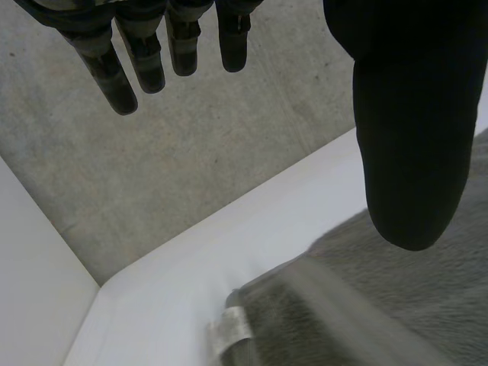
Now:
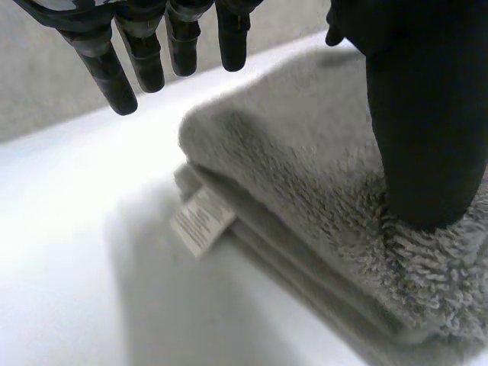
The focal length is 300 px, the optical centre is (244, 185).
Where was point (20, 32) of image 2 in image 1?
[210, 137]
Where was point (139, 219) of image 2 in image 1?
hidden
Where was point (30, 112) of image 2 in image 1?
[216, 194]
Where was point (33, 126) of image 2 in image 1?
[218, 205]
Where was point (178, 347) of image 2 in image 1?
out of view
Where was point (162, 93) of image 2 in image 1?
[314, 159]
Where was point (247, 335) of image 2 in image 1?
out of view
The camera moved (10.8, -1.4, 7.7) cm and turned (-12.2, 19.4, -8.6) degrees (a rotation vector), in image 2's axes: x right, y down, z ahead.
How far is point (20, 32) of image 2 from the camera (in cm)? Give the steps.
In image 1: (210, 137)
Lens distortion: small
Without the rotation = (210, 137) rotated by (12.2, -19.4, 8.6) degrees = (107, 45)
Shift in x = 107 - 20 = 87 px
Pixels from centre = 107 - 244 = -137 px
Depth = (focal length × move right - pixels from centre × move ahead) / shift = (300 × 10.8 - (-137) × 7.7) / 87 = (3240 - (-1054.9)) / 87 = 4294.9 / 87 = 49.4 cm
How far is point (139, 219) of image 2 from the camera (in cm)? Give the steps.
In image 1: hidden, so can't triangulate
Estimated depth ≈ 36.4 cm
